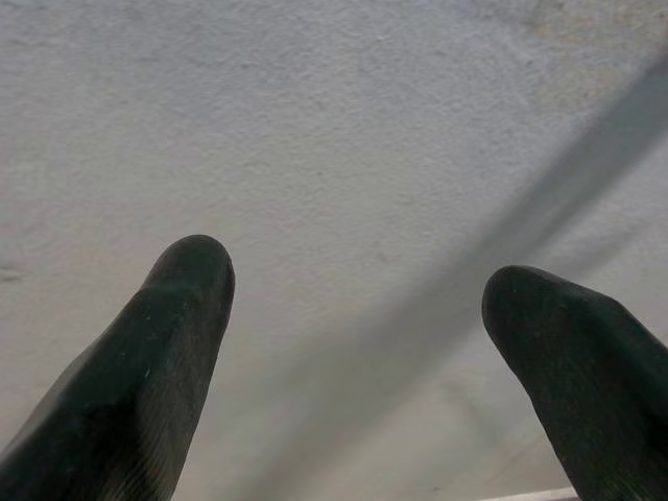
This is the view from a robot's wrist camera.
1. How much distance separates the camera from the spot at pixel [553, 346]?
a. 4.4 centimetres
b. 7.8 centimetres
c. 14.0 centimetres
b
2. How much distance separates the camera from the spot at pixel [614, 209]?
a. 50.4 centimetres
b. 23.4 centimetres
b
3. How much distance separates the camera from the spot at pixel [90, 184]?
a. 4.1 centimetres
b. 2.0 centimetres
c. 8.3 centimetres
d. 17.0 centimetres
d
